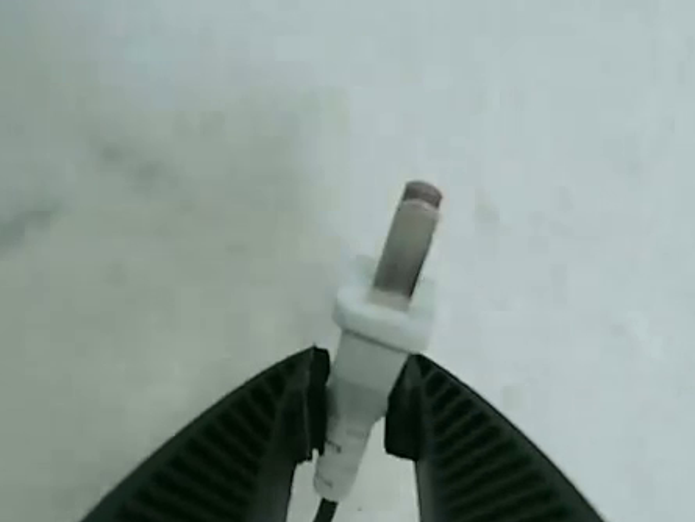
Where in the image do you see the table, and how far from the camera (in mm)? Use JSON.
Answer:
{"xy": [656, 144], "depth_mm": 141}

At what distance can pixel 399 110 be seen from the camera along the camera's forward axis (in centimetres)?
14.7

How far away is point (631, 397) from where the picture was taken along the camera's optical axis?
0.514 feet

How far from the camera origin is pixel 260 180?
0.507 ft

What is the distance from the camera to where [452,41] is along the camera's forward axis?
0.466 feet

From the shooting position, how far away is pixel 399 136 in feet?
0.485

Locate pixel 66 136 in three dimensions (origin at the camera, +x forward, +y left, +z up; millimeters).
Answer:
(158, 61, 27)

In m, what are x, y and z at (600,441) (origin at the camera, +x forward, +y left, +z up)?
(0.160, -0.059, -0.042)

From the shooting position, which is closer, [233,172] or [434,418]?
[434,418]

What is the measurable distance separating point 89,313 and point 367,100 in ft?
0.266

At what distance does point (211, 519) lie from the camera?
90 millimetres

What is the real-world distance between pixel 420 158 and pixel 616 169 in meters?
0.040

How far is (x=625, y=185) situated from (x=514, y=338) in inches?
1.60

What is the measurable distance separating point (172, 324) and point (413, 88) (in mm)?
77

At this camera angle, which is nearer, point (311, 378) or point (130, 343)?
point (311, 378)

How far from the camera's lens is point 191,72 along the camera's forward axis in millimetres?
151

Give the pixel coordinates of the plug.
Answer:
[372, 335]

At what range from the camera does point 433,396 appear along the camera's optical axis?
11.6 centimetres
